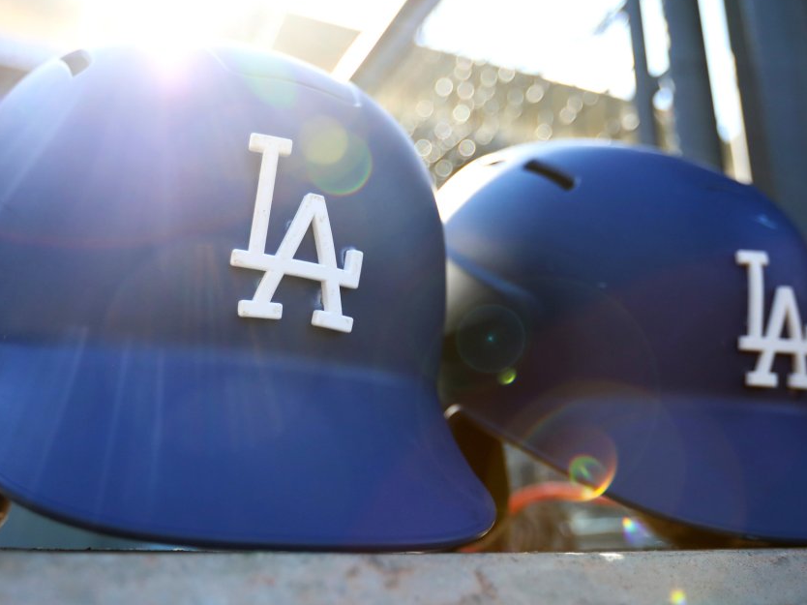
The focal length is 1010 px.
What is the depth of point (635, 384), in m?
0.480
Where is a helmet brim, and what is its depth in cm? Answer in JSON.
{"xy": [213, 447], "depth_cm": 35.8}
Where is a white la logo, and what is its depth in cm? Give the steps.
Pixel: (289, 246)
Edge pixels: (254, 133), (322, 327)
Apparent size = √((322 - 254)² + (327 - 133)²) = 206 px
True size ≈ 8.0 cm
Depth = focal length · true size / apparent size = 1010 · 8.0 / 206 = 39.2 cm
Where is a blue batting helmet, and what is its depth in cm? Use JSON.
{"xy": [183, 317], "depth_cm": 38.3}
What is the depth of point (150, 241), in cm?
38.7
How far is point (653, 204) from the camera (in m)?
0.504
